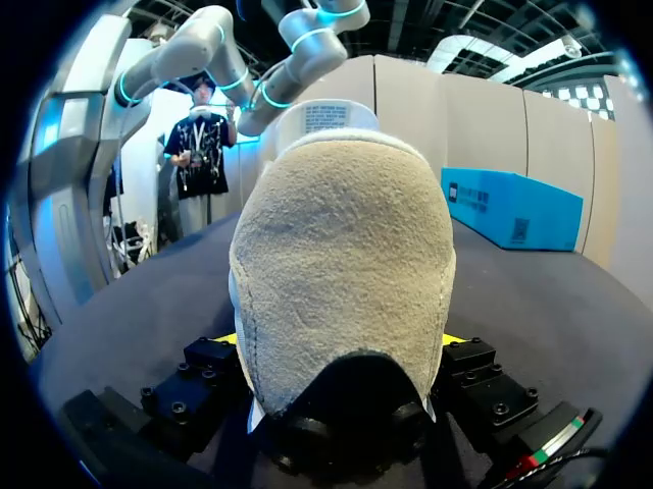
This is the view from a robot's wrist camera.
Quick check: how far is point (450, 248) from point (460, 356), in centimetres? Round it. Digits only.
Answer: 4
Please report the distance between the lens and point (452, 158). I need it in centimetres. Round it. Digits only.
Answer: 154
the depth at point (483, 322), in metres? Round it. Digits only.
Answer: 0.15
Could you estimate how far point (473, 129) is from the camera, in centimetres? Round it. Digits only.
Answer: 135
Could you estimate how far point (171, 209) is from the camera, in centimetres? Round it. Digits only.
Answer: 197
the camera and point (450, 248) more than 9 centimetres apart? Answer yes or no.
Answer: no
